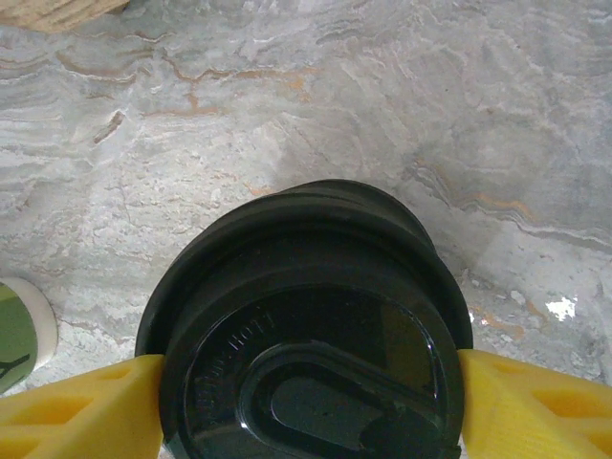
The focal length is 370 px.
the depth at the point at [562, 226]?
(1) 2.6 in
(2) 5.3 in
2
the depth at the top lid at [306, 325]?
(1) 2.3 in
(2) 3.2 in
2
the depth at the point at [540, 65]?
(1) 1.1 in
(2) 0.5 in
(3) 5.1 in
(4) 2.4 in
3
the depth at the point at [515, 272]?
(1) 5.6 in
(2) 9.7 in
1
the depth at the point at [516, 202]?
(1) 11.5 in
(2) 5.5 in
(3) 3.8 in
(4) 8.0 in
2
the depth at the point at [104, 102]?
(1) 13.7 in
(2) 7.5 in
2
